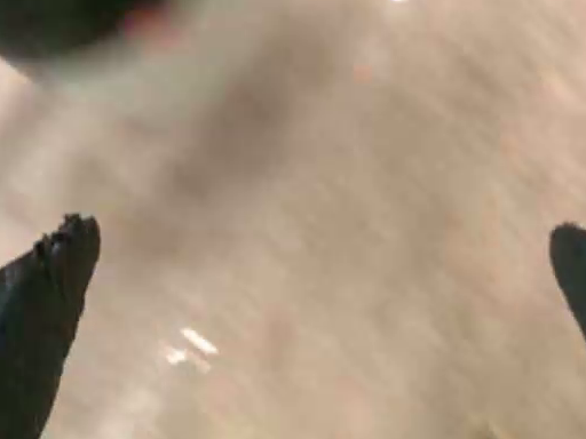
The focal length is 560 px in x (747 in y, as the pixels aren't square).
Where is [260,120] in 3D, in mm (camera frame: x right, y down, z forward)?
(-29, -65, 486)

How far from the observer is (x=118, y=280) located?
454 millimetres

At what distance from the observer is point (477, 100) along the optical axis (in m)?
0.430

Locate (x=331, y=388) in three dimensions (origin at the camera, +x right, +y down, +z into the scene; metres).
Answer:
(0.025, 0.084, 0.364)

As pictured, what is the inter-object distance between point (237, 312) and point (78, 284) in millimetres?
296

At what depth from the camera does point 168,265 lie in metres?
0.445

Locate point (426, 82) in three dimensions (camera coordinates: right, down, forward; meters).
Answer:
(0.107, -0.082, 0.451)

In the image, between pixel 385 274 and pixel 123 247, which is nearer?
pixel 385 274

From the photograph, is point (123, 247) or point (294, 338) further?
point (123, 247)

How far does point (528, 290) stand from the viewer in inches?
14.01

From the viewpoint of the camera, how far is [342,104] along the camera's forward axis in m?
0.467

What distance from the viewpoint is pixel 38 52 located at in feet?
0.891

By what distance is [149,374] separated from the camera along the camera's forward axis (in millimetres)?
407

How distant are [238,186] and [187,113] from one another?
0.308ft

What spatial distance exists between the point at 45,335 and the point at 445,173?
35.0 cm

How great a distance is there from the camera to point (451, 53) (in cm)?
45.7

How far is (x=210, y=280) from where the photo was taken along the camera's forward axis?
0.429 meters

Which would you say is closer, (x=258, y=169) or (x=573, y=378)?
(x=573, y=378)

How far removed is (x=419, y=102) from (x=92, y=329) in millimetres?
295

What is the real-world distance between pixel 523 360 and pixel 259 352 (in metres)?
0.172

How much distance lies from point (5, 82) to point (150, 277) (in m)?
0.312
